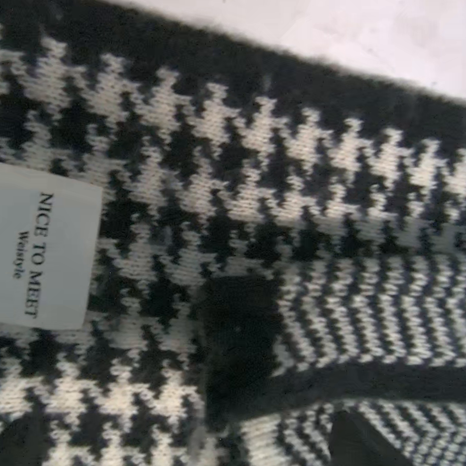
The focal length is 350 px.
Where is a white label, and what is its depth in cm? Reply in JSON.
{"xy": [28, 213], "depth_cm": 11.3}
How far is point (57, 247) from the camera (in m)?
0.116
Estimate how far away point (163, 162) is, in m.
0.120
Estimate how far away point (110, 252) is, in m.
0.120
